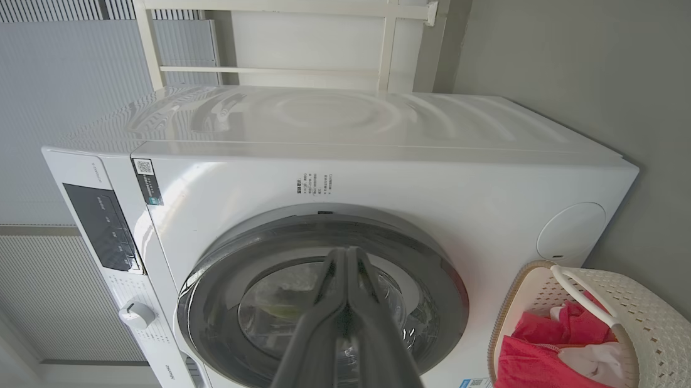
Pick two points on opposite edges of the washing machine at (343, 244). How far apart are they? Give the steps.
Physical span: about 75.0 cm
Edges: (85, 241), (592, 247)
Apparent span = sqrt((592 - 85)^2 + (247 - 241)^2) = 507 px
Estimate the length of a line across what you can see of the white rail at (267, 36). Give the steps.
Physical span: about 74.5 cm
Edges: (140, 36), (393, 36)
Apparent span = 393 - 140 = 253 px
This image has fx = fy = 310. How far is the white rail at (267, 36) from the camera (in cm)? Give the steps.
Distance = focal length * physical span / apparent span = 310 * 74.5 / 253 = 91.3 cm
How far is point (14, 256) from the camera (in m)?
1.319
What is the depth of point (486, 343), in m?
0.570
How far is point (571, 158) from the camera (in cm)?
39.0
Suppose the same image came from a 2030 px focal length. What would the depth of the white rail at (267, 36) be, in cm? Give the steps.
Distance = focal length * physical span / apparent span = 2030 * 74.5 / 253 = 597.8 cm
